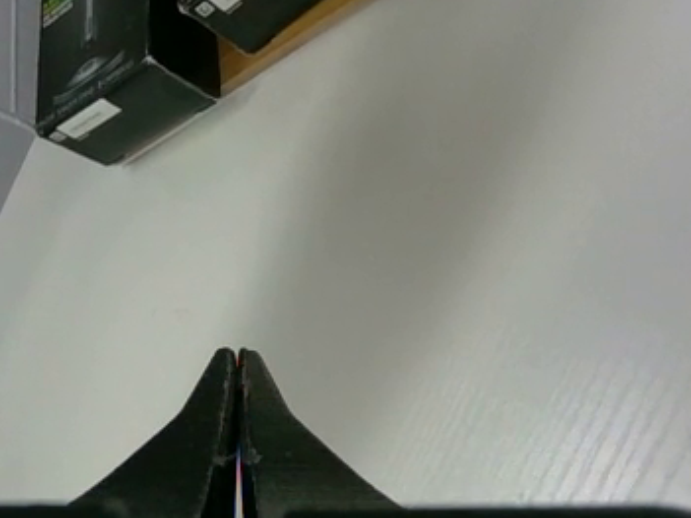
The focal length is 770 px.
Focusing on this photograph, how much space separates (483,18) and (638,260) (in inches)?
5.31

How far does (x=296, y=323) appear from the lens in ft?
1.230

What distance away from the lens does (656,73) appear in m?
0.309

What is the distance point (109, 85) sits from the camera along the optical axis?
1.308 ft

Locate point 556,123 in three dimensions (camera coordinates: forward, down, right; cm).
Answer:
(32.7, -5.5, 8.4)

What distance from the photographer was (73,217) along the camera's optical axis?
504 mm

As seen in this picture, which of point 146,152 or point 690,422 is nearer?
point 690,422

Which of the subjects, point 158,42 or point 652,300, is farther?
point 158,42

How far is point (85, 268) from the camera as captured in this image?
19.01 inches

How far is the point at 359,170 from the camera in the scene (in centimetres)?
37.8

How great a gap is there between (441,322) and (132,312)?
201 millimetres

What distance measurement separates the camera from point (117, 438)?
16.76 inches

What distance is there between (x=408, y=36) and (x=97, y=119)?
0.176m

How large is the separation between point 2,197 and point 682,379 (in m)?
0.519

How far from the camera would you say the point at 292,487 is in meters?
0.083

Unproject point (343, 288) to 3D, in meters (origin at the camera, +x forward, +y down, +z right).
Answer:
(0.364, 0.014, -0.002)

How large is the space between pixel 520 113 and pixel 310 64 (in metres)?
0.128

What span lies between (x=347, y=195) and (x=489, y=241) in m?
0.079

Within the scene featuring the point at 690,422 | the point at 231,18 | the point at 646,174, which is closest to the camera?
the point at 690,422

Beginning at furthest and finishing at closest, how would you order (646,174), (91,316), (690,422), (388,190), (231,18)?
1. (91,316)
2. (231,18)
3. (388,190)
4. (646,174)
5. (690,422)

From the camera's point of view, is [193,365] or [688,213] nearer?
[688,213]

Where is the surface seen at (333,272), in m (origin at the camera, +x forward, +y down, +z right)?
(0.370, 0.007, -0.007)

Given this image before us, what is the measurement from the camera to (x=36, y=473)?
1.507 feet
